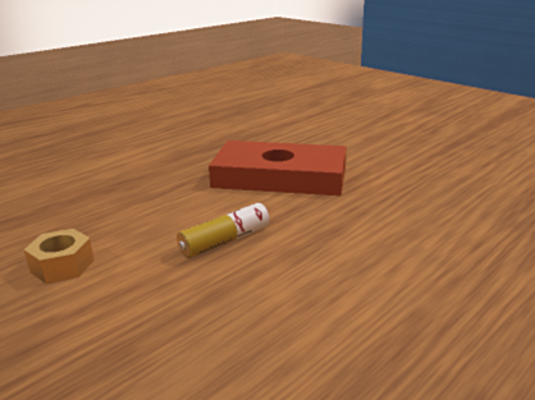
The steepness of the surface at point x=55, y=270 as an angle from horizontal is 90°.
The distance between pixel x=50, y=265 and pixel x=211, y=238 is 0.076 meters.
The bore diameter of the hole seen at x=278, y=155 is 0.022 meters.
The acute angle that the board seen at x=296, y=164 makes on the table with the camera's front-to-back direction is 78°.
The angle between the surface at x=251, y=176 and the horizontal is 90°.
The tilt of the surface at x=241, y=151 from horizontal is 0°.
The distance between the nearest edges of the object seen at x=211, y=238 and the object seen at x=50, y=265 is 0.042 meters.
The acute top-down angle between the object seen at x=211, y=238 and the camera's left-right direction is 38°.
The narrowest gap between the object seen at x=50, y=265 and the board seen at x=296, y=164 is 0.096 meters.
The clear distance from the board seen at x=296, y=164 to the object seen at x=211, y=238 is 0.040 meters.
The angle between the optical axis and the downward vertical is 63°.
